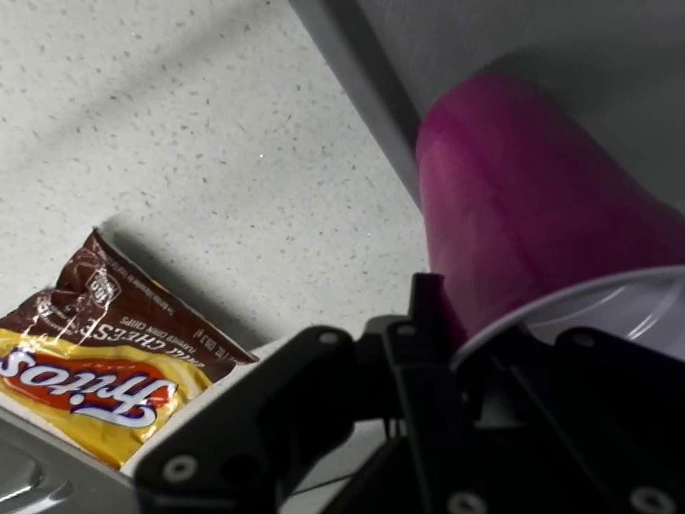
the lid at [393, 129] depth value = not in this picture
straight-line distance the spot at pixel [83, 102] to the spot at pixel [160, 31] = 5.2 centimeters
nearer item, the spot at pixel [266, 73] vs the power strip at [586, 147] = power strip not found
range the spot at pixel [569, 278] to the spot at pixel [151, 36] = 19.3 centimeters
purple cup pixel = [539, 193]
